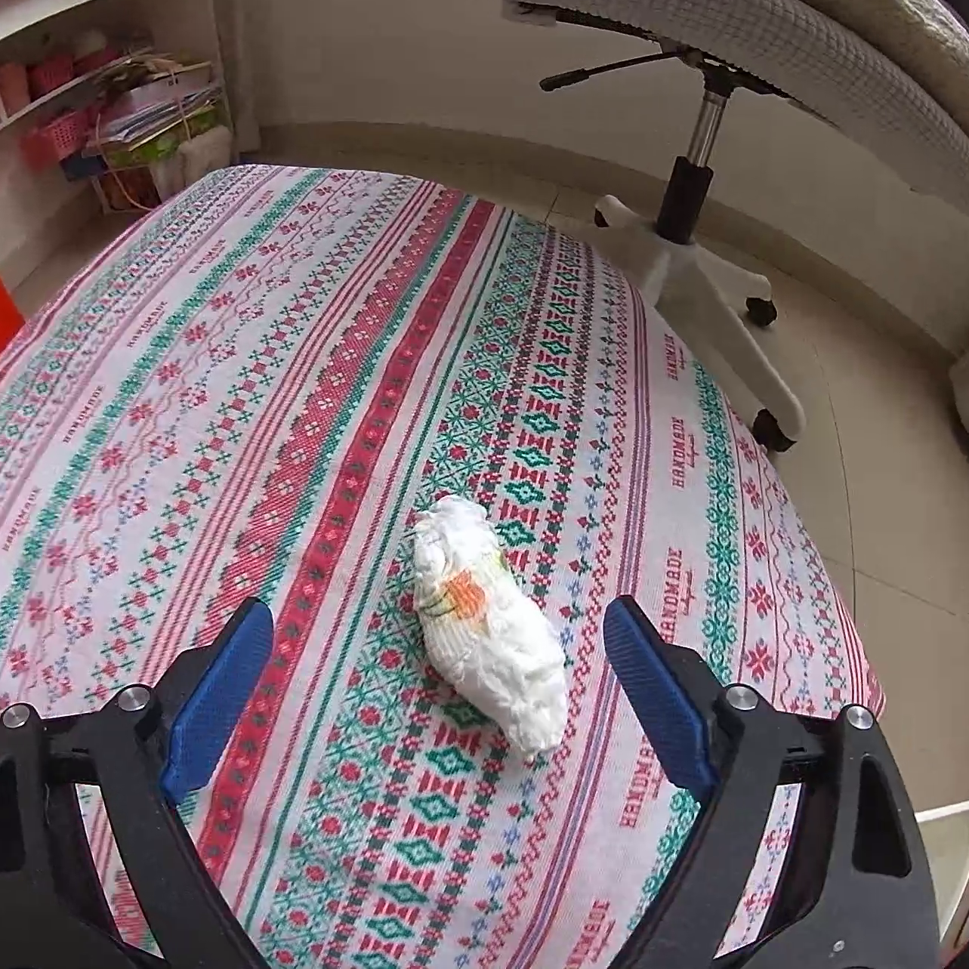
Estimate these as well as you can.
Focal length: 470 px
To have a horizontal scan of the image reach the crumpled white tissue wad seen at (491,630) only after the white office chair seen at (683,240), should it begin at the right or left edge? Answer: right
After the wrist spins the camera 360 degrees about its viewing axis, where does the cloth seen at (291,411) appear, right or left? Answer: left
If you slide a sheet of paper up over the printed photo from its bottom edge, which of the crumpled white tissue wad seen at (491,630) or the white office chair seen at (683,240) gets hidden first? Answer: the crumpled white tissue wad
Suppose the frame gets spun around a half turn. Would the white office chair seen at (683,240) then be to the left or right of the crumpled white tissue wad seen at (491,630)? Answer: left
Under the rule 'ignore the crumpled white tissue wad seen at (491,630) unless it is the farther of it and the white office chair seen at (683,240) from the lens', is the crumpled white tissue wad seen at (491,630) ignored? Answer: yes
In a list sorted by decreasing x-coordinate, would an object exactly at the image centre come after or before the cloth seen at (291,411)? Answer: before
